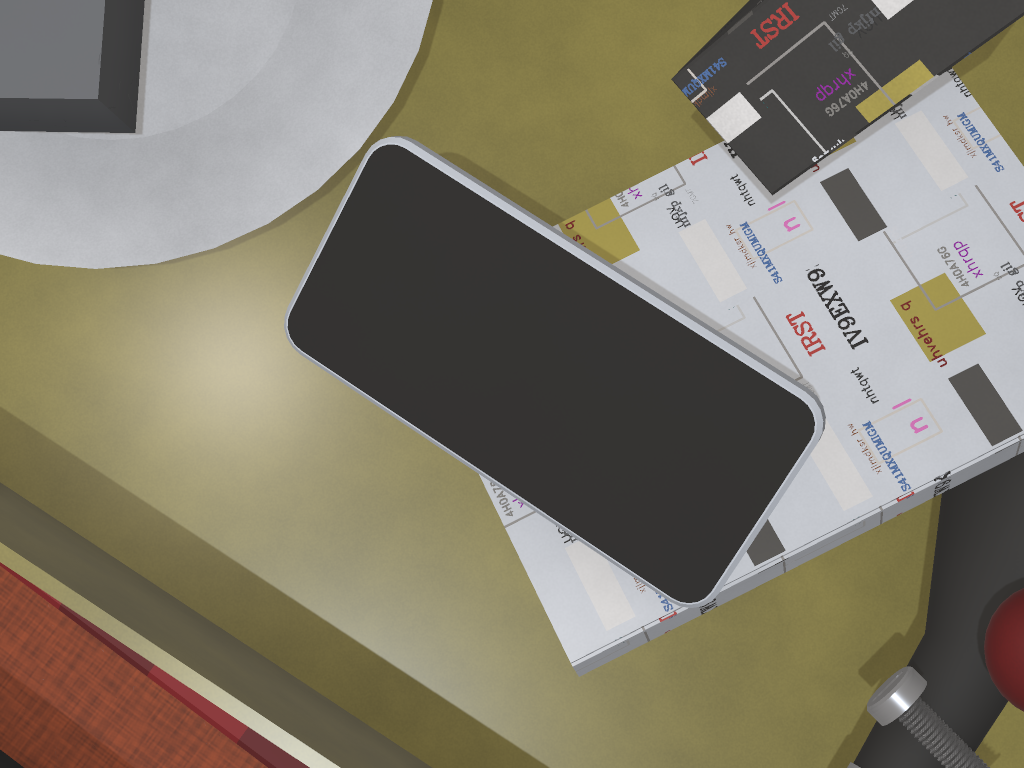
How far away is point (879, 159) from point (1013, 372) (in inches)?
3.24

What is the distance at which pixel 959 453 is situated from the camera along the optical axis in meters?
0.475

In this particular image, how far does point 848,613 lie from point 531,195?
17.9cm

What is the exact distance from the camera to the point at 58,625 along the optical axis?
56.63 inches

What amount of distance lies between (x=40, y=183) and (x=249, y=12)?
9.3 cm

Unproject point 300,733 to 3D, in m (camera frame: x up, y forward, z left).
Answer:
(-0.095, 0.443, 0.057)

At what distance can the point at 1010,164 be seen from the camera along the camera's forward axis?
0.508m

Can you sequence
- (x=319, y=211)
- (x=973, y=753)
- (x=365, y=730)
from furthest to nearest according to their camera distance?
(x=319, y=211), (x=365, y=730), (x=973, y=753)

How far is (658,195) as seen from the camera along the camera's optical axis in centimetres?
52.6

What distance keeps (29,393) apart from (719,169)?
9.61 inches

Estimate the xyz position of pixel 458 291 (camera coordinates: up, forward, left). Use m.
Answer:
(0.026, 0.469, 0.015)

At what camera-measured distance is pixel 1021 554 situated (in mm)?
491

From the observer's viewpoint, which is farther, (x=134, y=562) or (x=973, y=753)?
(x=134, y=562)

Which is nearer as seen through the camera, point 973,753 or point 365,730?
point 973,753

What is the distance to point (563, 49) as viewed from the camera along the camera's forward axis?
1.886ft

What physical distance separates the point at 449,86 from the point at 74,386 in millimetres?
166

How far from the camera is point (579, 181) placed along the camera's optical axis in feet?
1.868

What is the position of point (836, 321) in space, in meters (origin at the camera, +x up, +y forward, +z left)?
(0.019, 0.498, -0.099)

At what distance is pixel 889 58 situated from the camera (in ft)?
1.274

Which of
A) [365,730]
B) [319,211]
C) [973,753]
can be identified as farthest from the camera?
[319,211]

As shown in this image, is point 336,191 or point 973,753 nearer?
point 973,753

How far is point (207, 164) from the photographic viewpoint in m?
0.558

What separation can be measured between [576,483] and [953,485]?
0.371 ft
